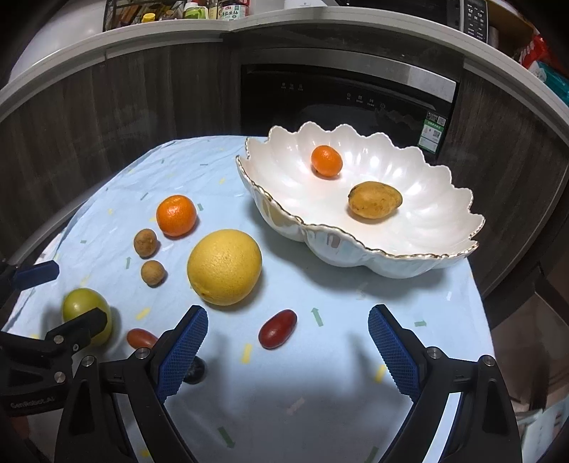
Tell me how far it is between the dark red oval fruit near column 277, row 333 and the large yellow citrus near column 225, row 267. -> approximately 56 mm
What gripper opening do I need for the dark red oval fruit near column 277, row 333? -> approximately 19 mm
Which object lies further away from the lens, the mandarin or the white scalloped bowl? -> the mandarin
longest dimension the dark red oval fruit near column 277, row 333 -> approximately 33 mm
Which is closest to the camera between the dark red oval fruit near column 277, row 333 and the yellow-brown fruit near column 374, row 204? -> the dark red oval fruit
